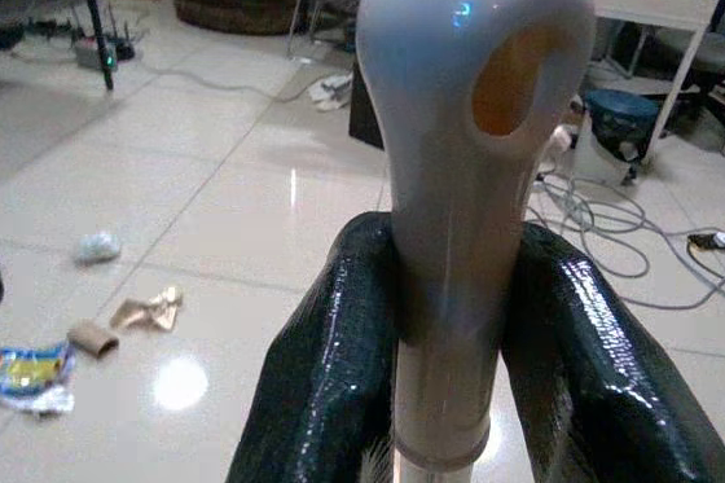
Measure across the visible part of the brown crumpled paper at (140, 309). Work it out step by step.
Actual size ≈ 12.3 cm
Endpoints: (117, 309), (178, 309)
Size in the image = 178 - 117 = 61 px
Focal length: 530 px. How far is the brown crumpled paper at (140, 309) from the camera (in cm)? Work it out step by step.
Distance from the camera = focal length × actual size / size in the image = 530 × 12.3 / 61 = 106.9 cm
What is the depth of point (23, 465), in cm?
82.4
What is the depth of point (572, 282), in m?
0.075
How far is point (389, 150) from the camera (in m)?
0.073
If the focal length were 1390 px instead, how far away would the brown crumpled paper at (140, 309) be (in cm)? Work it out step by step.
Distance from the camera = focal length × actual size / size in the image = 1390 × 12.3 / 61 = 280.3 cm
